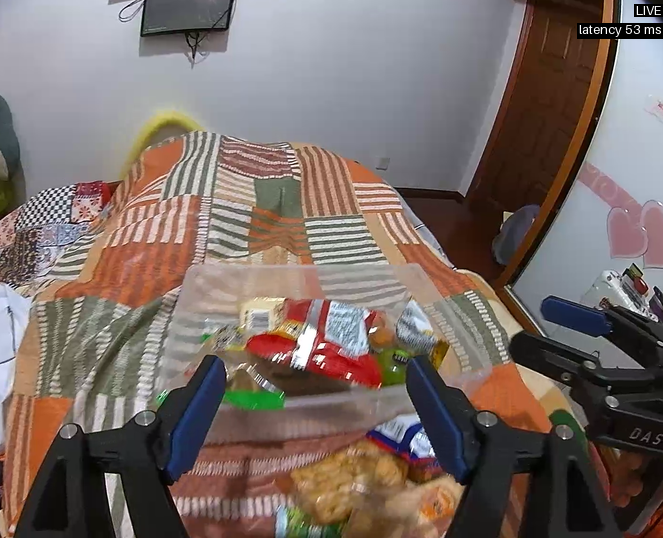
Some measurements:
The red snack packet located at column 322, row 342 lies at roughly 19.3cm from the camera.
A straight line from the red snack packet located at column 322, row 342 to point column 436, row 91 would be 193.9cm long.
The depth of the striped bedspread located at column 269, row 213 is 55.3cm.
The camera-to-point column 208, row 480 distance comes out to 17.0cm.
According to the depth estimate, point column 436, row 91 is 155.5cm from the camera.
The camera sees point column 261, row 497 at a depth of 16.6cm.
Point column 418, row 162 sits 192.5cm from the camera.
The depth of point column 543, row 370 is 11.0cm.
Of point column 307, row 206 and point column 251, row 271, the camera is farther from point column 307, row 206.
